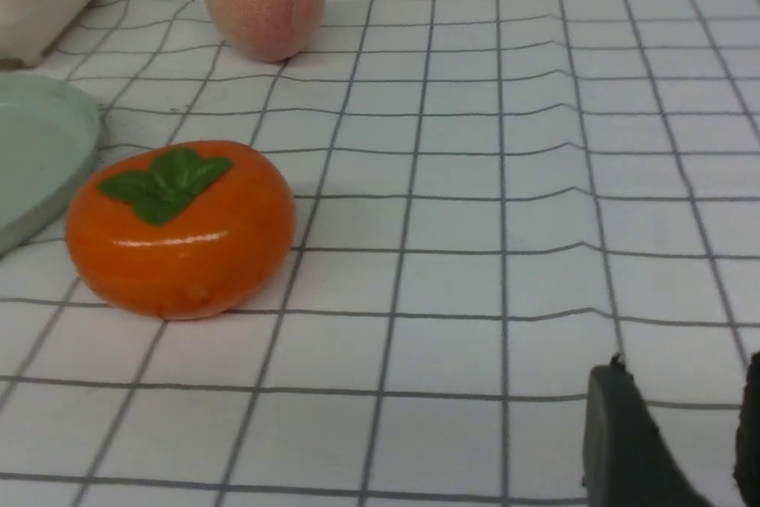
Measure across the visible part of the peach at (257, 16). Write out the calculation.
Real size: about 6.8 cm
Edges: (211, 16), (322, 16)
Size in pixels = 322 - 211 = 111 px
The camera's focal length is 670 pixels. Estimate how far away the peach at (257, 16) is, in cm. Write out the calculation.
Distance = focal length * real size / size in pixels = 670 * 6.8 / 111 = 41.0 cm
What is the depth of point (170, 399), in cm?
25.6
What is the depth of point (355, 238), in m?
0.319
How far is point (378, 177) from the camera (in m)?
0.355
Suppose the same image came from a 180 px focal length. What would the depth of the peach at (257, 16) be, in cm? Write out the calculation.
Distance = focal length * real size / size in pixels = 180 * 6.8 / 111 = 11.0 cm
